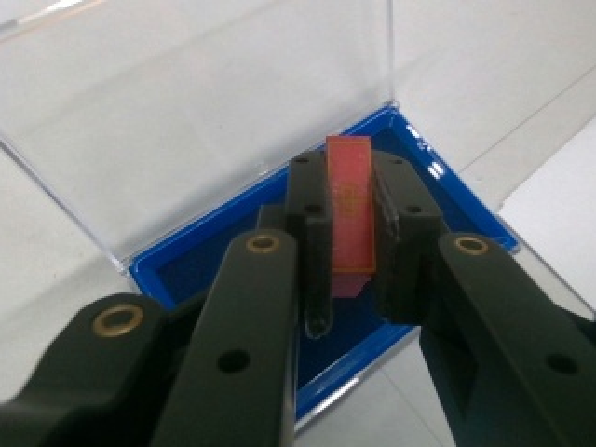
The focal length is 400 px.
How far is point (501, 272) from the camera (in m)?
0.072
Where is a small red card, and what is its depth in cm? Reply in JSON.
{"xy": [351, 200], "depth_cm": 10.7}
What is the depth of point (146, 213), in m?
0.176
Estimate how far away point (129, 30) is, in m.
0.210
